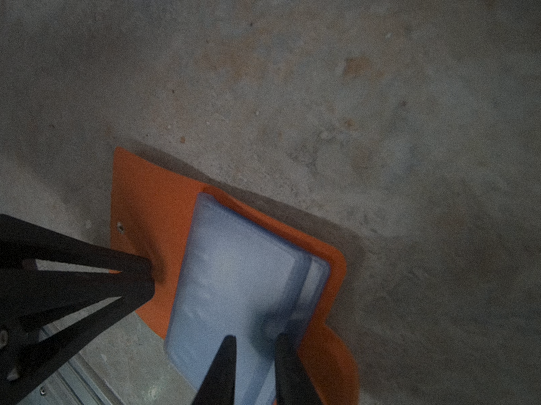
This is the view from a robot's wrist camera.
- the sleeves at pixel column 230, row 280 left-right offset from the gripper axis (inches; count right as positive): -0.4
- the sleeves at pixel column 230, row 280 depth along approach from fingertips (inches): 0.9
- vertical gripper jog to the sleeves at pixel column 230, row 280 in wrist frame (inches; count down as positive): -0.6
